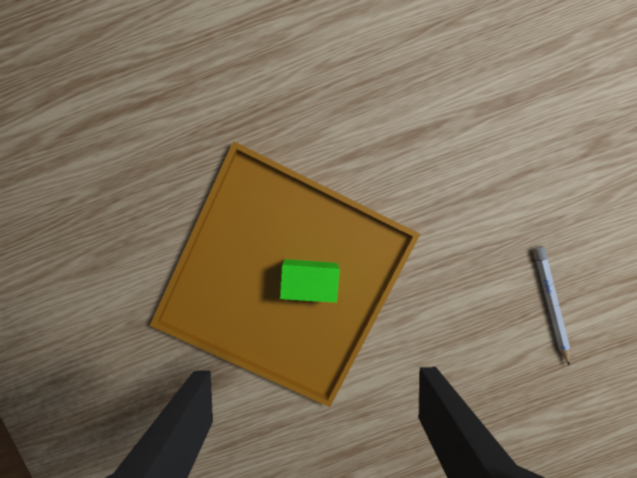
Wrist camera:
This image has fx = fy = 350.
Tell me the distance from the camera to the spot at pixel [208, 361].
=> Approx. 0.296 metres
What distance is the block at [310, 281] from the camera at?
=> Approx. 0.260 metres
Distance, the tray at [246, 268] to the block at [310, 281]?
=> Approx. 0.058 metres
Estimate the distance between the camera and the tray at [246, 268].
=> Approx. 0.284 metres
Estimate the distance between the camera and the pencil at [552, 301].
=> Approx. 0.285 metres
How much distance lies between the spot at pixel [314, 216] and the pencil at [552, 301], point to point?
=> Approx. 0.207 metres
